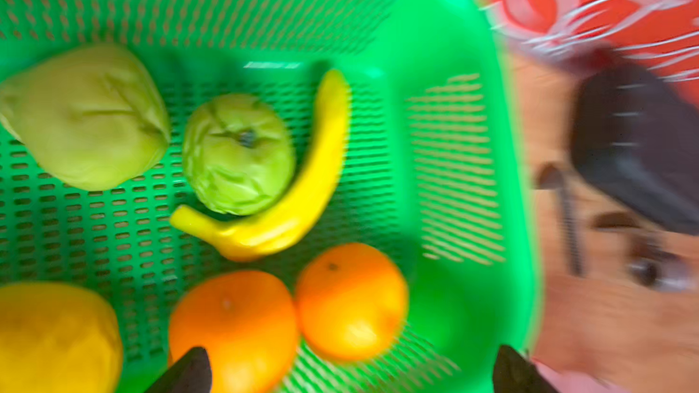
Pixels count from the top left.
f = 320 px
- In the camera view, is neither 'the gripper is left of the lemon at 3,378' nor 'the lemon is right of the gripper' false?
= no
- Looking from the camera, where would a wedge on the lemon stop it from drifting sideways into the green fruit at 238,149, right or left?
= right
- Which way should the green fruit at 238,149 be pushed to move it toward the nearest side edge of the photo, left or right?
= left
